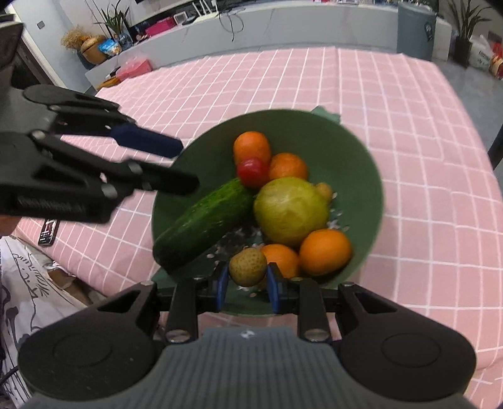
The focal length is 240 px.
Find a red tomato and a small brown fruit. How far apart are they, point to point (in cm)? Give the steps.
Red tomato: at (253, 172), depth: about 21.2 cm
Small brown fruit: at (247, 267), depth: about 14.3 cm
Offset in the image plane: about 7.0 cm
Depth offset = 21.2 - 14.3 = 6.9 cm
Distance = sqrt(offset in the image plane^2 + depth offset^2) = sqrt(7.0^2 + 6.9^2) = 9.8 cm
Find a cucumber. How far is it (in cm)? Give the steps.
Location: (204, 221)
Opposite edges: (190, 206), (216, 243)
Span in the image = sqrt((216 - 190)^2 + (243 - 206)^2) = 45 px
Real span: about 3.6 cm
Depth = focal length * real span / span in the image = 240 * 3.6 / 45 = 19.2 cm
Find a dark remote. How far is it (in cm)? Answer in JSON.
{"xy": [48, 232], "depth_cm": 36.6}
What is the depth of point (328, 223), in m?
0.24
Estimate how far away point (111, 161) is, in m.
0.11
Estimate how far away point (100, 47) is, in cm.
161.0
